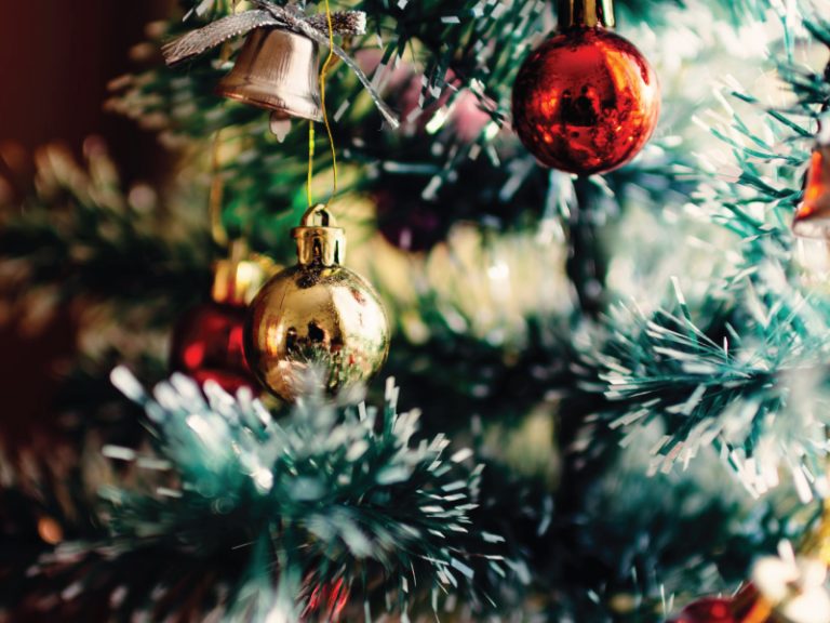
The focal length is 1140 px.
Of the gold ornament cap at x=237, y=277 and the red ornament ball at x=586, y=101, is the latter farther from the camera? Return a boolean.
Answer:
false
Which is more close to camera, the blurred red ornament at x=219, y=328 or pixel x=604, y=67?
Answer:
pixel x=604, y=67
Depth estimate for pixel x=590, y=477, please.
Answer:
approx. 27.0 cm
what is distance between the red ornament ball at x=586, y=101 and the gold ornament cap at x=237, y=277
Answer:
approx. 9.8 cm
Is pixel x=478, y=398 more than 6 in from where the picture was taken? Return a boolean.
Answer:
true
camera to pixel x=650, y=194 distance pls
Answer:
approx. 26.6 cm
